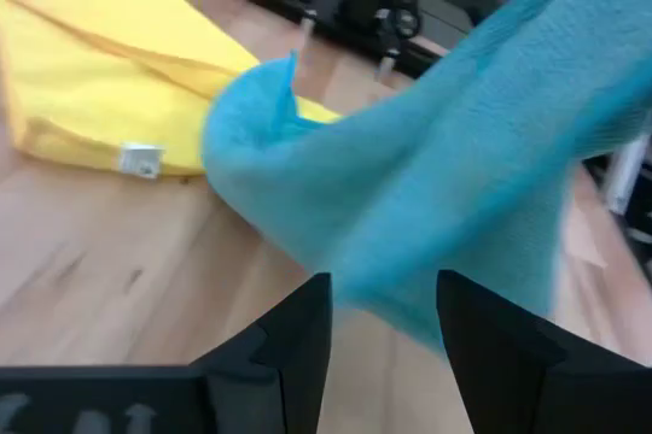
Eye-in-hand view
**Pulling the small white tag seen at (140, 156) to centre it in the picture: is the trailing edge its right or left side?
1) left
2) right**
1)

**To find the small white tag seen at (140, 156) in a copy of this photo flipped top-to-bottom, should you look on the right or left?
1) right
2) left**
2)

